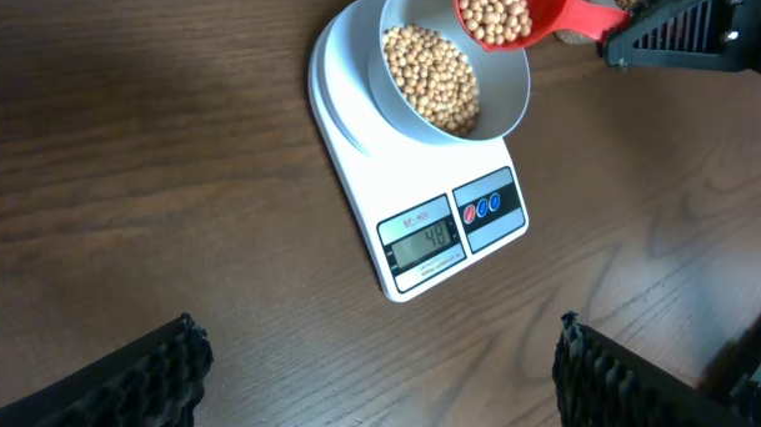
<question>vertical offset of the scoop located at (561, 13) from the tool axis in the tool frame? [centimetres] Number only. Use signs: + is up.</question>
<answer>6.8</answer>
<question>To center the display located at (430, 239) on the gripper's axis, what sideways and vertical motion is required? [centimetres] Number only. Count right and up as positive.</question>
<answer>3.5, -9.1</answer>
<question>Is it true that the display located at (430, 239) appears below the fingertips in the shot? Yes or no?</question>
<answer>No.</answer>
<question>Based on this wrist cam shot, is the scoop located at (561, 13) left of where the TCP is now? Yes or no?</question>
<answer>No.</answer>
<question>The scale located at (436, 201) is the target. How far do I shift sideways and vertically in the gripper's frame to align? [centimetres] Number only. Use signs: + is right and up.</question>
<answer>4.0, -6.7</answer>
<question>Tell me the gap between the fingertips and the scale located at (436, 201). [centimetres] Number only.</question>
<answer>22.8</answer>
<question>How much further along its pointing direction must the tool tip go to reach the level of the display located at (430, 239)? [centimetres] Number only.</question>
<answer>19.7</answer>
